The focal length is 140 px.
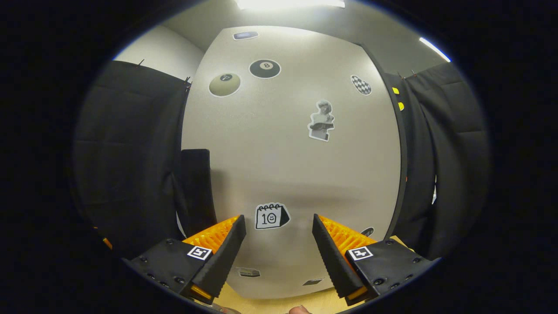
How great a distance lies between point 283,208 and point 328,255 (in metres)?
0.085

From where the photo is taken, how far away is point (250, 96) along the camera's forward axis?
157mm

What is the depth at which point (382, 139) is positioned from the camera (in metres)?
0.185

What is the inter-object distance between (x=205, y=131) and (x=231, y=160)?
0.053m

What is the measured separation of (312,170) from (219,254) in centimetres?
13.7

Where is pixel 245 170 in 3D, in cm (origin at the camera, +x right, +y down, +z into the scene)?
(-3.8, 1.3, 15.2)

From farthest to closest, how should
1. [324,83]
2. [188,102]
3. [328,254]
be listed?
[324,83]
[188,102]
[328,254]

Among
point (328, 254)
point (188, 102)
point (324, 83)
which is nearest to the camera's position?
point (328, 254)

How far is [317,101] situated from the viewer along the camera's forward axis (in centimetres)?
17.0

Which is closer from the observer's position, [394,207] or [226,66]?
[226,66]

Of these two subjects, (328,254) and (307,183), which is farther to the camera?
(307,183)

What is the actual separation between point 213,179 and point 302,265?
195 millimetres

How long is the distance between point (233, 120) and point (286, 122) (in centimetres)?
6.3

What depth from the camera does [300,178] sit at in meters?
0.161

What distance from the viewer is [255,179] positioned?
153mm

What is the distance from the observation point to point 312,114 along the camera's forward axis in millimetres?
168

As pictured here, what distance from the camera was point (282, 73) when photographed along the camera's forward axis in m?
0.166

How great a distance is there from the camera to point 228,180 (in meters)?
0.148

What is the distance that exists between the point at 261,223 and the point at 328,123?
0.168 m

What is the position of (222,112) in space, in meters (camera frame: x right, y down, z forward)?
(-0.069, -0.065, 0.151)

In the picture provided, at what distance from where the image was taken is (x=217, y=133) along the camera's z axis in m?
0.149

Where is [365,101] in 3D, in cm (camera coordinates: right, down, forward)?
(14.4, -11.3, 18.5)
